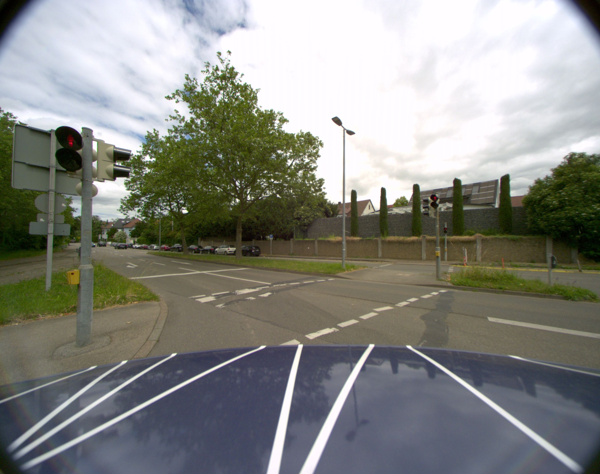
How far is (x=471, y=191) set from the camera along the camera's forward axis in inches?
1590

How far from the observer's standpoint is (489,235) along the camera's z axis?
1963cm

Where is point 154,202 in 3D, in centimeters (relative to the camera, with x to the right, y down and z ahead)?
(-1578, -395, 2262)

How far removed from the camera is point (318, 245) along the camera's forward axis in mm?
26987

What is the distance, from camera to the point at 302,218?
30.7m

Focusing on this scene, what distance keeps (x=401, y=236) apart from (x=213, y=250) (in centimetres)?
2854

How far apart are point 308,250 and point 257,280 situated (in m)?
18.7

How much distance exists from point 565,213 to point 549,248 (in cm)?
291

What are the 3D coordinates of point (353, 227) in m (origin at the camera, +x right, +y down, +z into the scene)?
(6.41, -1.42, 25.91)

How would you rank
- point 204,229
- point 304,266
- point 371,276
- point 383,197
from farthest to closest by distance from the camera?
point 204,229 → point 383,197 → point 304,266 → point 371,276

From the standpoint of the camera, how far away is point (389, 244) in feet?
71.7

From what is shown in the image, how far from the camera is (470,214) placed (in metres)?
20.8

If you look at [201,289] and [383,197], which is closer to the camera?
[201,289]

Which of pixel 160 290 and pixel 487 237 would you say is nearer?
pixel 160 290

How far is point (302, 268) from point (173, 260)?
52.7 ft

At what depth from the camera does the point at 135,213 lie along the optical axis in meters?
24.0

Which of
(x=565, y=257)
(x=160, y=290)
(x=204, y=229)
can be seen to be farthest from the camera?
(x=204, y=229)

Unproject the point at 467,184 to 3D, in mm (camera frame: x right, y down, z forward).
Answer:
(33318, -10933, 42204)

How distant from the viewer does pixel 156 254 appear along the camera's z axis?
30.6 meters

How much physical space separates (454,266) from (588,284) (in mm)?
9214

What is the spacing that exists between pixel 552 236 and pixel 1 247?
49.3 m

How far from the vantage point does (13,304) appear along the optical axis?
4.69 metres

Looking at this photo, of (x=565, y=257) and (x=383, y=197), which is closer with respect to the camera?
(x=565, y=257)
